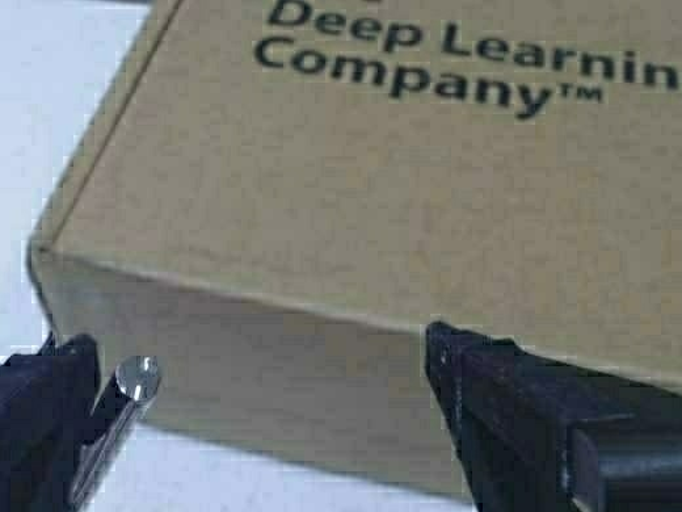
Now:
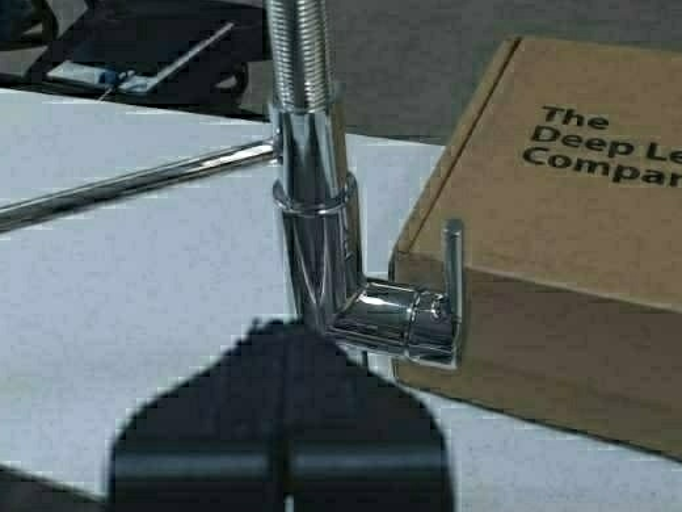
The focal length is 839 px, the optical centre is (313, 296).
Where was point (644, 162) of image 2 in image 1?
[438, 59]
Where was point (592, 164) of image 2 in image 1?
[359, 66]
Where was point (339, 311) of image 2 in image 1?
out of view
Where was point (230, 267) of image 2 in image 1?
out of view
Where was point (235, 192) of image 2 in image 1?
out of view
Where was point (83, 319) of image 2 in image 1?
out of view
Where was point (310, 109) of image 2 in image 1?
out of view
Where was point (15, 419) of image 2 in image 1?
out of view
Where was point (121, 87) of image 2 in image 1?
out of view
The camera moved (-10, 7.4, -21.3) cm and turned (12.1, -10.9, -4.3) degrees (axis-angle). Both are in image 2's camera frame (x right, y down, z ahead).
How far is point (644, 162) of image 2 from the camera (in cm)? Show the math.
In image 1: (438, 59)
Lens distortion: small
With the camera's turn undone = (438, 59) rotated by (-12.1, 10.9, 4.3) degrees = (612, 252)
Disparity in y = 252 - 162 = 90 px
Pixels from centre = 252 - 296 = -44 px
Depth = (focal length * move down - pixels from centre * move ahead) / disparity = (839 * 7.4 - (-44) * (-21.3)) / 90 = (6208.6 - 937.2) / 90 = 5271.4 / 90 = 58.6 cm
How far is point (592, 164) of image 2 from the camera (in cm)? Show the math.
In image 1: (359, 66)
Lens distortion: small
With the camera's turn undone = (359, 66) rotated by (-12.1, 10.9, 4.3) degrees = (529, 255)
Disparity in y = 255 - 164 = 91 px
Pixels from centre = 255 - 296 = -41 px
Depth = (focal length * move down - pixels from centre * move ahead) / disparity = (839 * 7.4 - (-41) * (-21.3)) / 91 = (6208.6 - 873.3) / 91 = 5335.3 / 91 = 58.6 cm
